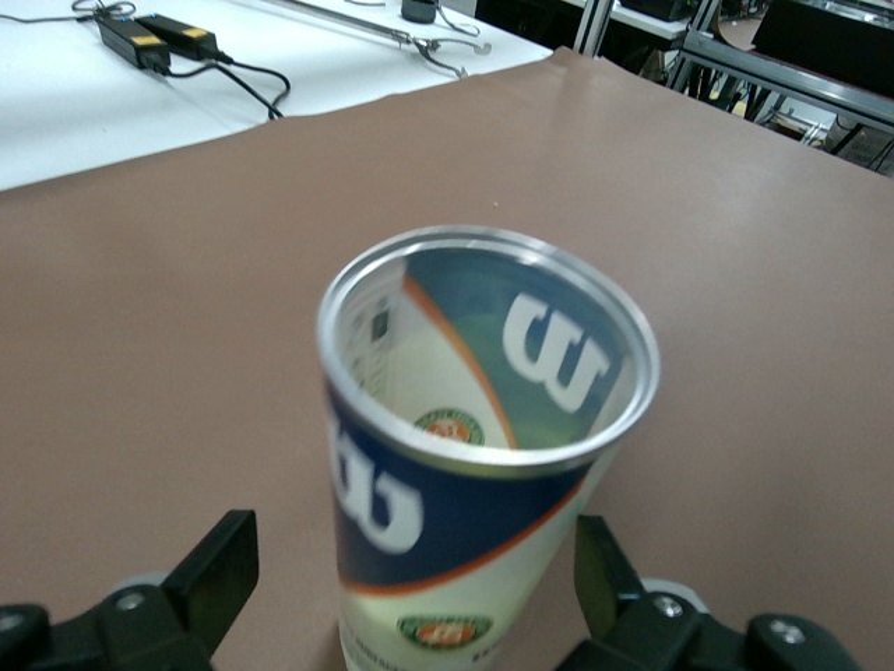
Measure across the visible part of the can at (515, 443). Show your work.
True size ≈ 6.6 cm
Endpoints: (330, 458), (620, 436)
Size in pixels = √((620 − 330)² + (458 − 436)²) = 291 px
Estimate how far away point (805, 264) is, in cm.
61.6
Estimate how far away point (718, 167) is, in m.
0.784
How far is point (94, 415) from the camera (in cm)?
32.4
